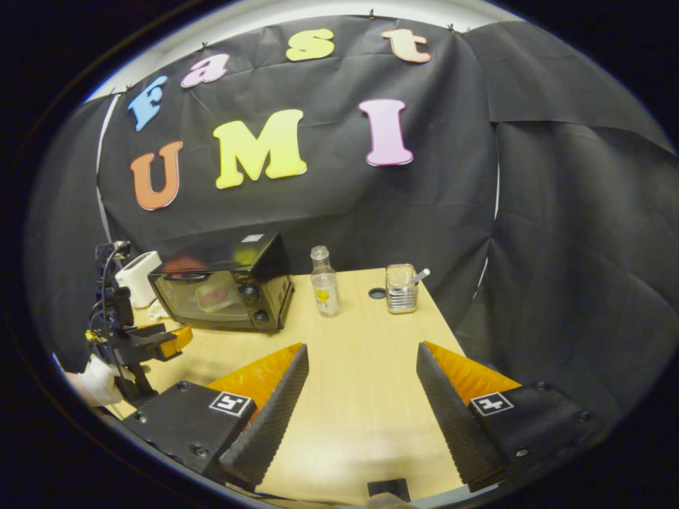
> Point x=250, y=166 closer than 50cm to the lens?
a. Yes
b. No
b
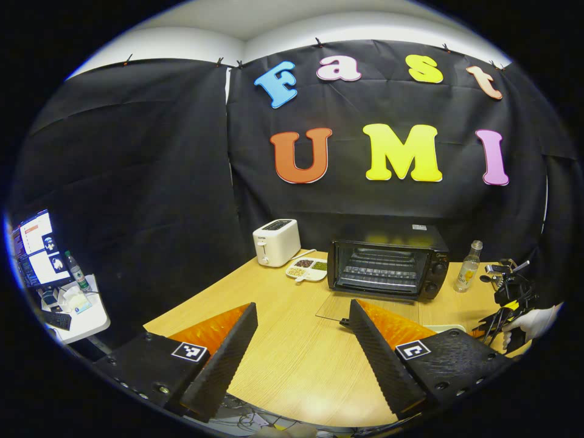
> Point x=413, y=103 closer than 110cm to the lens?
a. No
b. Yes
b
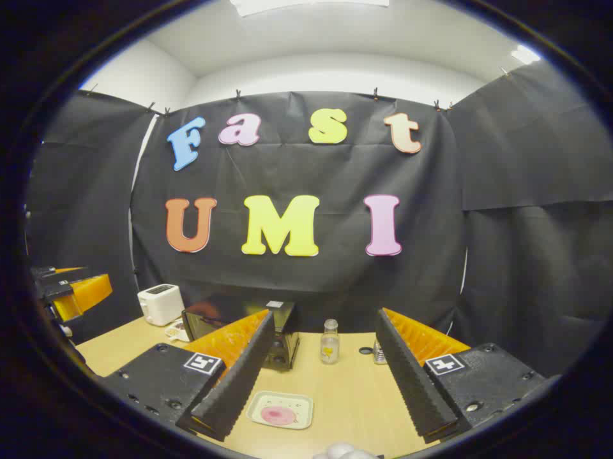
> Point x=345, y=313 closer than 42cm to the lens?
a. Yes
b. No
b
